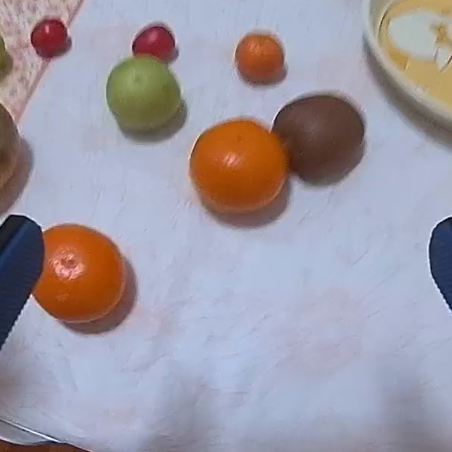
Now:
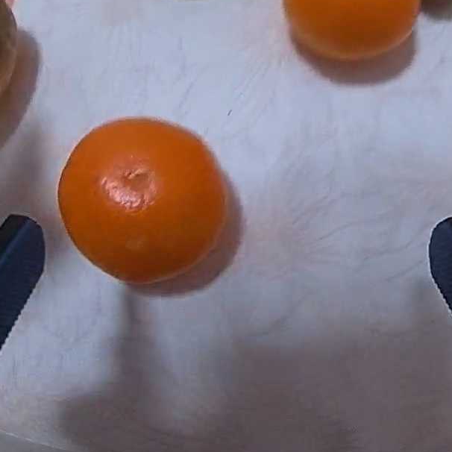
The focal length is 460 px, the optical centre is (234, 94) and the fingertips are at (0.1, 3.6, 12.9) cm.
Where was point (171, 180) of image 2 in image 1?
[90, 267]
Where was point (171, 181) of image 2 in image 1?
[90, 268]
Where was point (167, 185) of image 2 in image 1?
[87, 269]
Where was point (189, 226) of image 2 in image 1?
[95, 296]
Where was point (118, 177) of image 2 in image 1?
[59, 258]
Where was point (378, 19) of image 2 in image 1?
[251, 188]
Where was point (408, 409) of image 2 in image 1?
[217, 445]
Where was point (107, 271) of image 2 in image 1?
[44, 309]
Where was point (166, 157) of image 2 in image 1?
[90, 253]
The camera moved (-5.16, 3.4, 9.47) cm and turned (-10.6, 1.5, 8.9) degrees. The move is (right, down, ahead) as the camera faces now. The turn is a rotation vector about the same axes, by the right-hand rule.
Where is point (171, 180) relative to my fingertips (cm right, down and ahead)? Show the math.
In image 1: (90, 267)
Lens distortion: too large to triangulate
Depth by eye ≈ 13.9 cm
Right of the camera = (x − centre x) × depth / focal length = (171 − 234) × 13.9 / 460 = -1.9 cm
Down from the camera = (y − centre y) × depth / focal length = (180 − 94) × 13.9 / 460 = 2.6 cm
Offset = (right, down, depth) − fingertips = (-1.9, 2.6, 13.9) − (0.1, 3.6, 12.9) = (-2.0, -1.0, 1.0) cm
Would closing now pinch that exact spot? maybe
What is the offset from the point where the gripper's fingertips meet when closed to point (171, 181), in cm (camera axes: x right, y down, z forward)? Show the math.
In image 1: (90, 268)
Lens distortion: too large to triangulate
Depth by eye ≈ 13.9 cm
Right of the camera = (x − centre x) × depth / focal length = (171 − 234) × 13.9 / 460 = -1.9 cm
Down from the camera = (y − centre y) × depth / focal length = (181 − 94) × 13.9 / 460 = 2.6 cm
Offset = (right, down, depth) − fingertips = (-1.9, 2.6, 13.9) − (0.1, 3.6, 12.9) = (-2.0, -1.0, 1.0) cm
Would closing now pinch that exact spot? maybe
